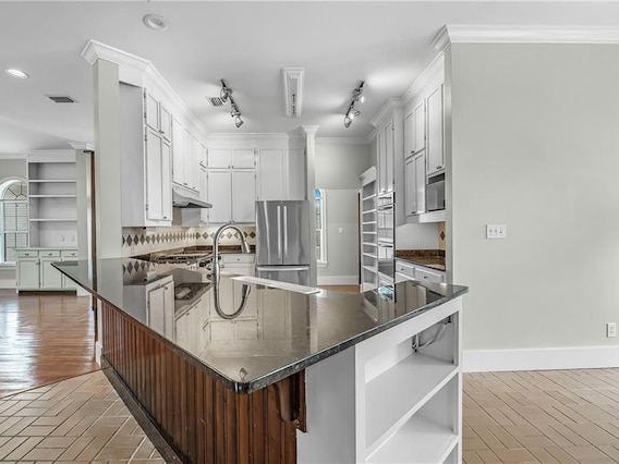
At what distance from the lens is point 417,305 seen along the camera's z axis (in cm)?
125

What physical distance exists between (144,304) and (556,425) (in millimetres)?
2380

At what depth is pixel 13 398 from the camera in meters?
2.60

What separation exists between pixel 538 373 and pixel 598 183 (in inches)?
61.4

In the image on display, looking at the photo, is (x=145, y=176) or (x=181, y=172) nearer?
(x=145, y=176)

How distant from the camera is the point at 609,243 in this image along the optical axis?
3.08 m

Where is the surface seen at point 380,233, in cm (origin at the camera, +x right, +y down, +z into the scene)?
(92, 2, 494)

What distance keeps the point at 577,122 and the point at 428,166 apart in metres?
1.18

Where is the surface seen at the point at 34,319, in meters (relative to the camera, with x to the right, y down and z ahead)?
(-3.55, 1.13, 4.73)

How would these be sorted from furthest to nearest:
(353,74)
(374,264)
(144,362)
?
(374,264) > (353,74) > (144,362)

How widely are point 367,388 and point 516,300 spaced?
2250 millimetres

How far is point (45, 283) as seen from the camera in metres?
6.46

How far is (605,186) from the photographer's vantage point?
3.07 meters

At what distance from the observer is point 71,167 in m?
6.86

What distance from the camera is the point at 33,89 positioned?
3890 mm

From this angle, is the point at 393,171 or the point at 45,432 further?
the point at 393,171

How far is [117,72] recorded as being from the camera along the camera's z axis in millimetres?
3125

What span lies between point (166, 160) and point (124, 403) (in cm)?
237

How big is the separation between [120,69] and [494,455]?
12.4 feet

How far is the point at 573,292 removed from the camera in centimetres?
307

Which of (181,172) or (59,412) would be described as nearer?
(59,412)

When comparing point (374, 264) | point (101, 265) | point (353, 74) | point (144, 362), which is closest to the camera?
point (144, 362)

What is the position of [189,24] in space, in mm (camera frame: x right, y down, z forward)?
(-886, -1523, 2735)
